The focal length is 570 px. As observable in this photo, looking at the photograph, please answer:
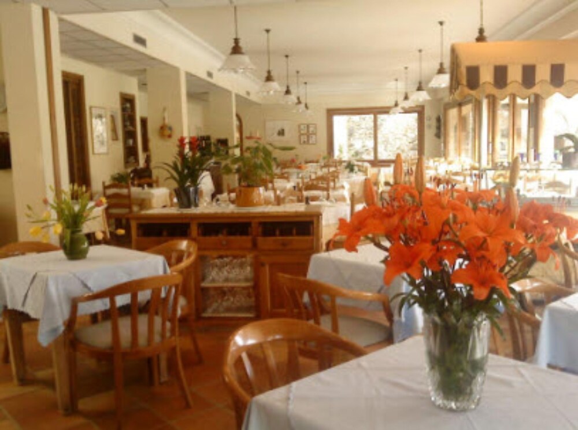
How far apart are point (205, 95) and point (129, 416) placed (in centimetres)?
1115

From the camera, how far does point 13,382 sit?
359cm

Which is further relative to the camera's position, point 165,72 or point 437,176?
point 165,72

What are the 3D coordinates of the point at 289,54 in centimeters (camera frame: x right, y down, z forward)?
(1, -304, 1073)

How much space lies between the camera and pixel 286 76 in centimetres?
1377

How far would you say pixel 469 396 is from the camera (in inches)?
55.5

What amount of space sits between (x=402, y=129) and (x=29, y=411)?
14831mm

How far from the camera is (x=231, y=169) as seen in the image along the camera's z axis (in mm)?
4566

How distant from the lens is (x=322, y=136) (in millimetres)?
16875

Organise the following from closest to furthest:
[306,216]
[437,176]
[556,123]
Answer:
[437,176] < [306,216] < [556,123]

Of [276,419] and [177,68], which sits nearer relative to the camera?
[276,419]

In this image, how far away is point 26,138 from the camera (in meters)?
5.20

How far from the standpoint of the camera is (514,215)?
1263mm

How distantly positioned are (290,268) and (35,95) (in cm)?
284

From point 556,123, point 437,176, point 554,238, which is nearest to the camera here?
point 554,238

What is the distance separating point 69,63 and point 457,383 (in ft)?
27.3

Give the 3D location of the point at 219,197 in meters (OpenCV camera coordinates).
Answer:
(-0.74, -0.19, 6.08)

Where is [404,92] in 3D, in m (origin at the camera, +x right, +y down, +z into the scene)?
(3.30, -3.50, 16.27)

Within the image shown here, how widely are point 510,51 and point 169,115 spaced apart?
5557 mm

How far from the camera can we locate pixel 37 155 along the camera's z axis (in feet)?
17.1

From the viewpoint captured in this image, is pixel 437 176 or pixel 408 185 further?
pixel 437 176

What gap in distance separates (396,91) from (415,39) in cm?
669

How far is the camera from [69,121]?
8578 millimetres
